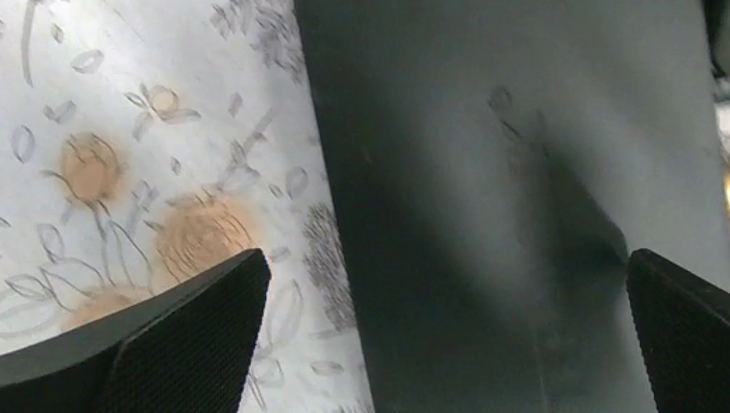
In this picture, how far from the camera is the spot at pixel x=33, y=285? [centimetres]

19.6 cm

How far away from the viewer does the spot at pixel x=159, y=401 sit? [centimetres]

10.2 cm

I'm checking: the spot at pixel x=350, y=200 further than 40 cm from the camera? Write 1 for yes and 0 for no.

0

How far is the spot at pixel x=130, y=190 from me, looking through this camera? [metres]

0.188 m

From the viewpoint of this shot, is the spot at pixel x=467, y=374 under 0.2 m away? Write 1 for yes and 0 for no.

1

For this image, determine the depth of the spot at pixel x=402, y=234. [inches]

6.1 in

